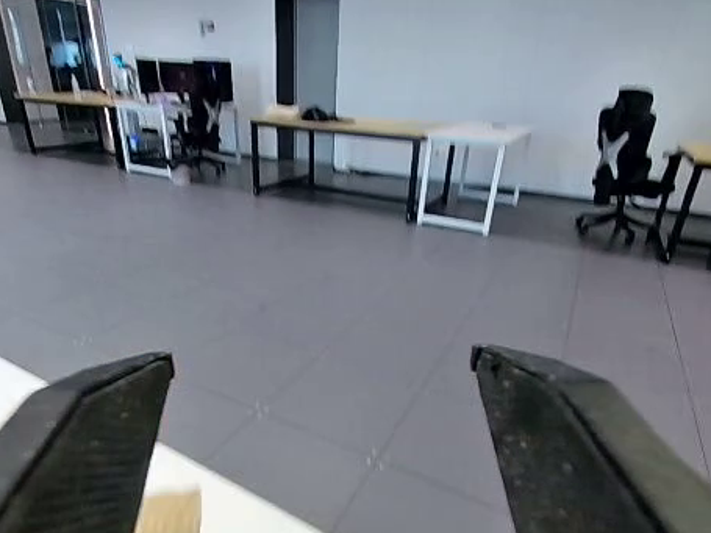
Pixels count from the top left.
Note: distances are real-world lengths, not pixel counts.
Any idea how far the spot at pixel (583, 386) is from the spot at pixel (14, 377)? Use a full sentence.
The distance from the spot at pixel (583, 386) to the spot at pixel (14, 377) is 65.0 cm.
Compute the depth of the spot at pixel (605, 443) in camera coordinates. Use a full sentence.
The distance from the camera to the spot at pixel (605, 443) is 6.0 cm.
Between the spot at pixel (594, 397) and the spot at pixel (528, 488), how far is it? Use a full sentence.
Measured point to point, the spot at pixel (528, 488) and the spot at pixel (594, 397) are 2.1 cm apart.
